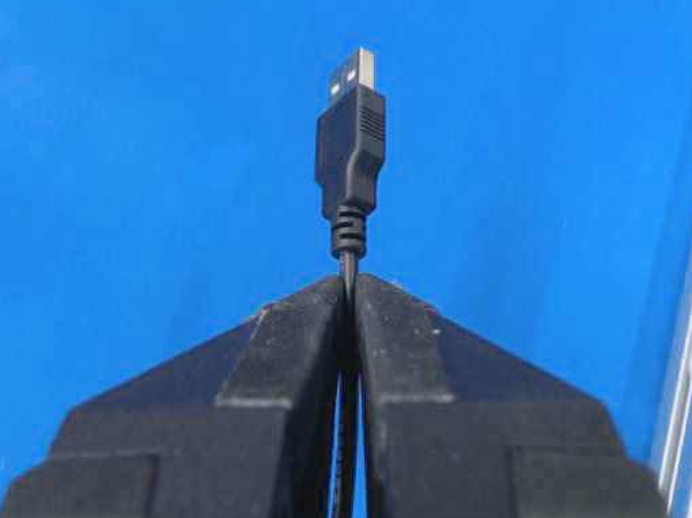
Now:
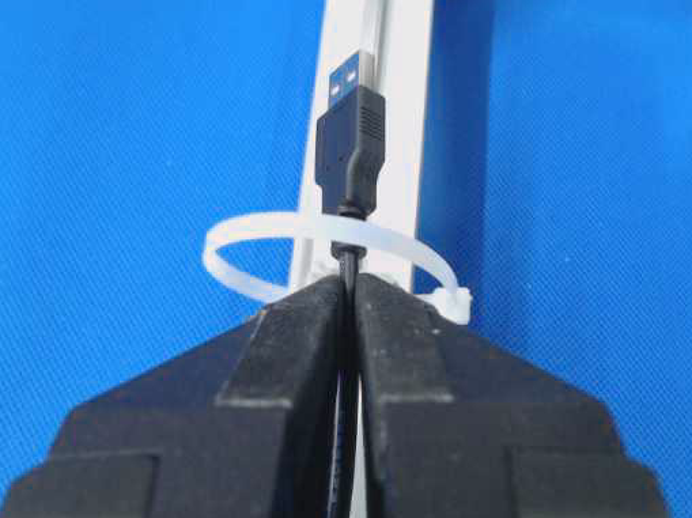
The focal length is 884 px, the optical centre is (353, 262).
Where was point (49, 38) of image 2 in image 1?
[463, 86]
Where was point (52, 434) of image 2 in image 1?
hidden
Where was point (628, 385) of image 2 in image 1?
out of view
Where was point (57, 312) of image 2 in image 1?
hidden
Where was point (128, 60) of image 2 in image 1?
[533, 121]
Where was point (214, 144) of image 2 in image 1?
[608, 220]
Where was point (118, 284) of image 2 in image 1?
[513, 340]
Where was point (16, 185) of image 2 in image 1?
[426, 224]
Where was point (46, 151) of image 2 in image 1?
[454, 196]
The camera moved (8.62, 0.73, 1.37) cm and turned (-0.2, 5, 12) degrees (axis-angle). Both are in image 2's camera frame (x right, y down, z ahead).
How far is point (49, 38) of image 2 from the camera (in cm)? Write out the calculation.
Same point in image 1: (463, 86)
Lens distortion: small
With the camera's turn undone = (463, 86) rotated by (0.2, -5, -12) degrees = (347, 73)
Parallax in x = 347 − 49 = 298 px
Pixels from centre = 347 − 353 = -6 px
Depth = (focal length × move right − pixels from centre × move ahead) ÷ parallax = (884 × 8.62 − (-6) × 1.37) ÷ 298 = (7620.08 − (-8.22)) ÷ 298 = 7628.3 ÷ 298 = 25.6 cm
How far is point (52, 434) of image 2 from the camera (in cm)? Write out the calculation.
Same point in image 1: hidden, so can't triangulate
Depth by eye ≈ 21.1 cm
